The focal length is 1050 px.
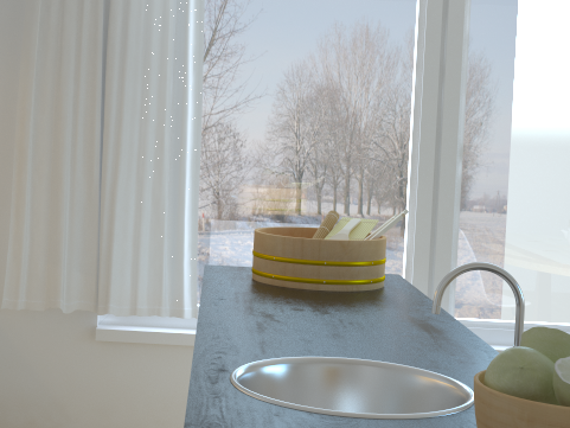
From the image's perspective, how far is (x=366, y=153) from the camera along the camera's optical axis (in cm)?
440

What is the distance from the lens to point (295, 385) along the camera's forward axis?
1932 millimetres

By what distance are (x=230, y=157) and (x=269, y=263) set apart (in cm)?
151

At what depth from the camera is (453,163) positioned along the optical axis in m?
4.39

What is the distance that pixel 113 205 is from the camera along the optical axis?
413 centimetres

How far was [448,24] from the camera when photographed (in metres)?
4.34

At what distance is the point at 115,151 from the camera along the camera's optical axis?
4.14 m

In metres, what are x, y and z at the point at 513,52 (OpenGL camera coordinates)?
(0.93, 0.66, -4.40)

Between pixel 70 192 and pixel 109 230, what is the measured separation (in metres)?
0.22

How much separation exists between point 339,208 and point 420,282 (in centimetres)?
45

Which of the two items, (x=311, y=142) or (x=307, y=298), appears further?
(x=311, y=142)

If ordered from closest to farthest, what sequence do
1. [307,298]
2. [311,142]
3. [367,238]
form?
[307,298] → [367,238] → [311,142]

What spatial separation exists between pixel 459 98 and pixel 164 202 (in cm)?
128

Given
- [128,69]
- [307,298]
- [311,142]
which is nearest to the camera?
[307,298]

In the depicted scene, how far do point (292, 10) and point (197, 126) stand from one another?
63 cm

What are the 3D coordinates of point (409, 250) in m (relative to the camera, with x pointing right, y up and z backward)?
(0.51, -0.15, -4.42)

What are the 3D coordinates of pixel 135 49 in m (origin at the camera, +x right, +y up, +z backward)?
(-0.59, 0.66, -4.13)

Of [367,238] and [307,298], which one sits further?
[367,238]

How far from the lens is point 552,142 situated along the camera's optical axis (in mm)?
4440

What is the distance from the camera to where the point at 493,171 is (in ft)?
14.6

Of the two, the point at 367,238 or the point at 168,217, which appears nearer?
the point at 367,238

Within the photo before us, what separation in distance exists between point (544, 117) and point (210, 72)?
138 centimetres

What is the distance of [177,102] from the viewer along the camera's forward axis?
4.20 meters
